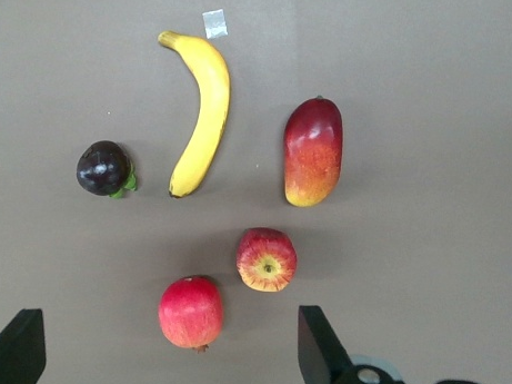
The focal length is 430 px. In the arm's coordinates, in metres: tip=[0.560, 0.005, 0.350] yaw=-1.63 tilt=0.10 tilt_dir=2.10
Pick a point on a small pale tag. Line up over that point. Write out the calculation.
Small pale tag: at (216, 25)
Where the gripper would land: (218, 162)
Error right in the picture ≈ 0.001 m
Error up in the picture ≈ 0.160 m
Picture right, in the arm's axes = (cos(yaw), sin(yaw)) = (cos(-1.63), sin(-1.63)) = (-0.059, -0.998)
Picture up, in the arm's axes = (-sin(yaw), cos(yaw)) = (0.998, -0.059)
Move = error right × picture right + error up × picture up = 0.001 × (-0.059, -0.998) + 0.160 × (0.998, -0.059) = (0.160, -0.010) m
Target = tip + move = (0.560, 0.005) + (0.160, -0.010) = (0.720, -0.005) m
Distance to move = √(0.160² + (-0.010)²) = 0.160 m
Already lined up (within 0.02 m)? 0.160 ≥ 0.02, so no
